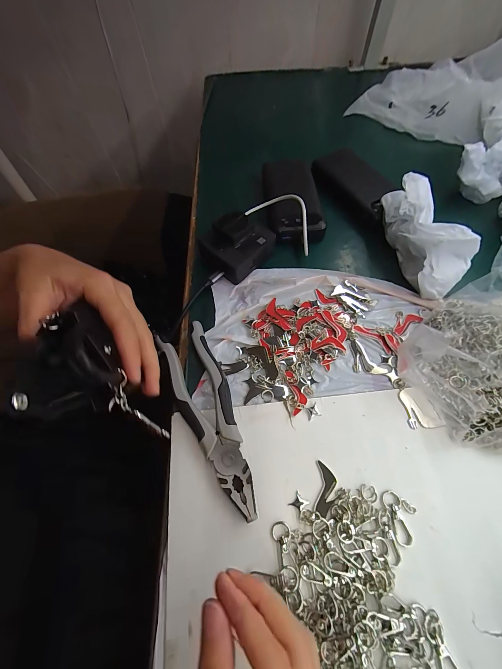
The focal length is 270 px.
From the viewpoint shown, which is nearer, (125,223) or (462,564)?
(462,564)

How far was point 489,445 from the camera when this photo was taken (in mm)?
244

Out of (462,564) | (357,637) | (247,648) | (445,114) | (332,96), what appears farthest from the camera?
(332,96)

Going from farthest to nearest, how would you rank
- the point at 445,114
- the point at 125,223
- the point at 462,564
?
1. the point at 125,223
2. the point at 445,114
3. the point at 462,564

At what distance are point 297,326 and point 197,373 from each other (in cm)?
12.5

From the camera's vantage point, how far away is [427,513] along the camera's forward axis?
0.23 m

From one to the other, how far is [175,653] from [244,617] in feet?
0.40

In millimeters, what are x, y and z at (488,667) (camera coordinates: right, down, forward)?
(167, 236, 189)

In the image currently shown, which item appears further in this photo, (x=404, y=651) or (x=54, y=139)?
(x=54, y=139)

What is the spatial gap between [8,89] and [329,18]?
88.0 cm

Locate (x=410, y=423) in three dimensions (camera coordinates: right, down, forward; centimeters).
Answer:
(15.6, 8.8, 26.6)

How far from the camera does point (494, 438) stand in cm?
24.2

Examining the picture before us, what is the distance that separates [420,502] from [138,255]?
0.99m

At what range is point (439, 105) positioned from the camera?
18.69 inches

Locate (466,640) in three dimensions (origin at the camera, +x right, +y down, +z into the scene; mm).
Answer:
(157, 224, 195)

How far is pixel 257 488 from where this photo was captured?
0.24 metres

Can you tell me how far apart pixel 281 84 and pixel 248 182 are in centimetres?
30.5

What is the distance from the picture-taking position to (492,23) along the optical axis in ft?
2.03

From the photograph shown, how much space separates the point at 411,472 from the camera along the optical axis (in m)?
0.25

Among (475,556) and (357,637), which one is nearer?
(357,637)

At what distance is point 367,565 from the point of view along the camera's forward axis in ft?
0.69

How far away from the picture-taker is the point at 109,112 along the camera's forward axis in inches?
29.84

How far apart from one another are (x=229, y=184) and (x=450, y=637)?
3.503 feet
